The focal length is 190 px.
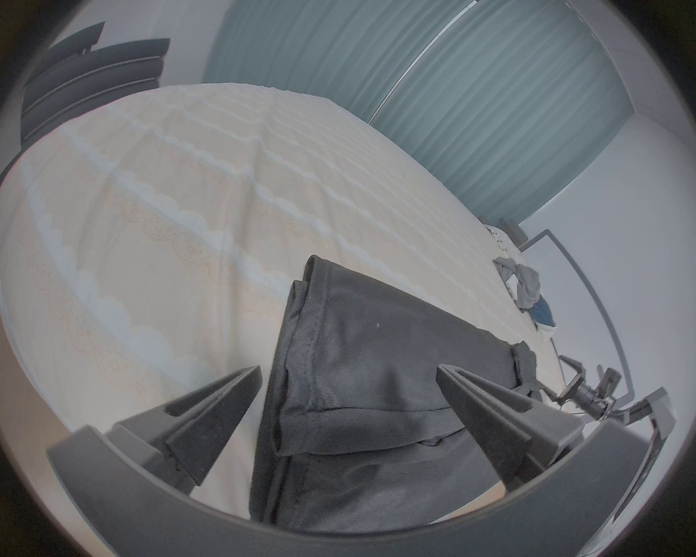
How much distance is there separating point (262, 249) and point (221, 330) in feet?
0.213

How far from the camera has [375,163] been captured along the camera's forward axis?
0.412 metres

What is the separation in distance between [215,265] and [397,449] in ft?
0.524

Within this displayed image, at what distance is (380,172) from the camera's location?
39.1cm

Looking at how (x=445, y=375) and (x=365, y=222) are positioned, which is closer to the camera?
(x=445, y=375)

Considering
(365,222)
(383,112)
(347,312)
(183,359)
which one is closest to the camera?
(183,359)

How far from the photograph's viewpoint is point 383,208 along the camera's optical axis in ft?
0.919

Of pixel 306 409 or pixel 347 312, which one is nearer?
pixel 306 409

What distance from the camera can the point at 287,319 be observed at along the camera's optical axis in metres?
0.108

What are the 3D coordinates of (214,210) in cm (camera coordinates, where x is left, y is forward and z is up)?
(9.9, 11.9, 5.1)

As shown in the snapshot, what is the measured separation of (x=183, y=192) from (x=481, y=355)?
353 mm

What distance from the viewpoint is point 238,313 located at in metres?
0.097

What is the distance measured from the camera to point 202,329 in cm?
8.1

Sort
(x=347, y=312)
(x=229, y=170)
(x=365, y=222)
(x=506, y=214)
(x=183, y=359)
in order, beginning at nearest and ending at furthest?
(x=183, y=359)
(x=347, y=312)
(x=229, y=170)
(x=365, y=222)
(x=506, y=214)

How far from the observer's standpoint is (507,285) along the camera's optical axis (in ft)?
1.811

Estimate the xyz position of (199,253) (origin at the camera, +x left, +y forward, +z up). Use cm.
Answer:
(9.2, 9.9, 1.6)

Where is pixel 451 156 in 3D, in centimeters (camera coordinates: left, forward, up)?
(-82.9, 120.7, 96.5)

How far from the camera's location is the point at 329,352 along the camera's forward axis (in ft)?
0.339

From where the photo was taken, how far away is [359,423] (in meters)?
0.087

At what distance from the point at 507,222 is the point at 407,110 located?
4.589 ft

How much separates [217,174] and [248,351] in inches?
6.18

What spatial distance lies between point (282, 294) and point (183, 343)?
0.214 feet

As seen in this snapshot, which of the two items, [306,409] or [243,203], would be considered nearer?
[306,409]
